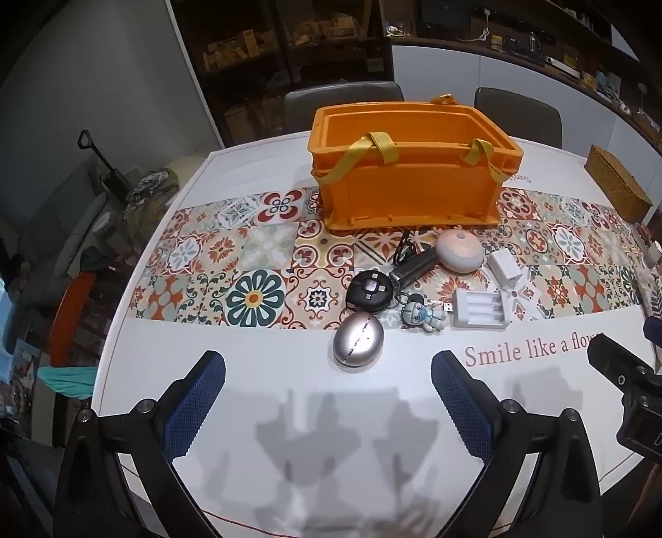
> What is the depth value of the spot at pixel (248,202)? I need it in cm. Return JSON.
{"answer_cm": 48.4}
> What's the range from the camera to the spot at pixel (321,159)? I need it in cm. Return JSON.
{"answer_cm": 28.2}
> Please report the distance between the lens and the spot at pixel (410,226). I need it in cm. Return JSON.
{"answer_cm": 37.8}
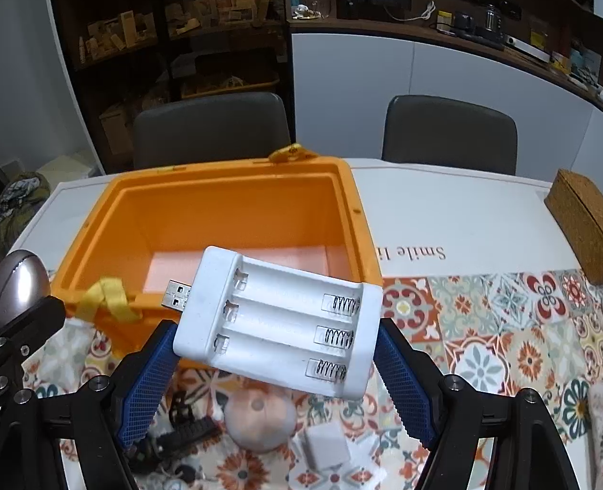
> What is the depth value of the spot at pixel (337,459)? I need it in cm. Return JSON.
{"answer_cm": 22.2}
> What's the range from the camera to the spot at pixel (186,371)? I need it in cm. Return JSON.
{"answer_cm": 30.0}
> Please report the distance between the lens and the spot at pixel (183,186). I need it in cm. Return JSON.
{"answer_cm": 32.7}
